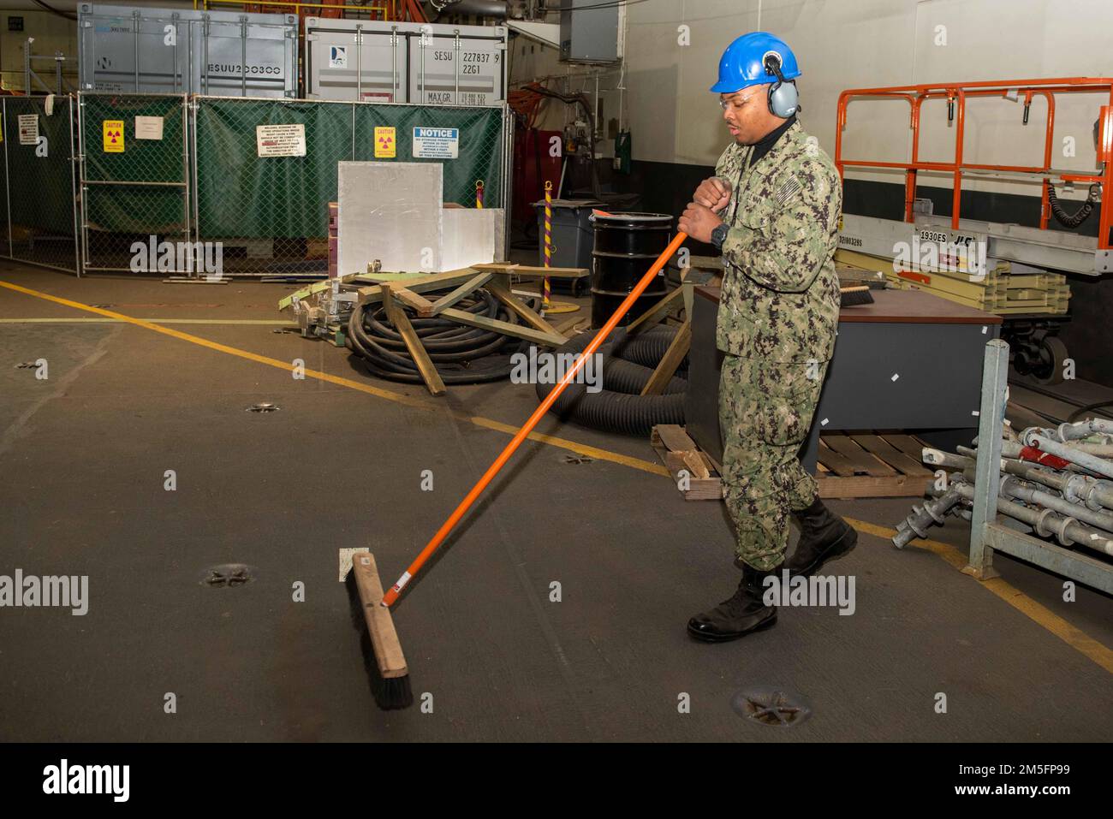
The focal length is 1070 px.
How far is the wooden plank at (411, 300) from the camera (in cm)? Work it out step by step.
Endpoints: (390, 287), (432, 314)
Real size: about 40.4 cm
Size in the image = sqrt((432 - 390)^2 + (314 - 287)^2) = 50 px
Distance from the camera = focal length * real size / size in the image = 1070 * 40.4 / 50 = 864.6 cm
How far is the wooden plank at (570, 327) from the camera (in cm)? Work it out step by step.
Endpoints: (557, 331), (588, 318)
Real size: about 32.3 cm
Size in the image = sqrt((588 - 557)^2 + (331 - 318)^2) = 34 px
Distance from the camera = focal length * real size / size in the image = 1070 * 32.3 / 34 = 1016.5 cm
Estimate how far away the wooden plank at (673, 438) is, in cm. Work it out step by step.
Endpoints: (651, 440), (693, 441)
Real size: about 26.6 cm
Size in the image = sqrt((693 - 651)^2 + (441 - 440)^2) = 42 px
Distance from the camera = focal length * real size / size in the image = 1070 * 26.6 / 42 = 677.7 cm
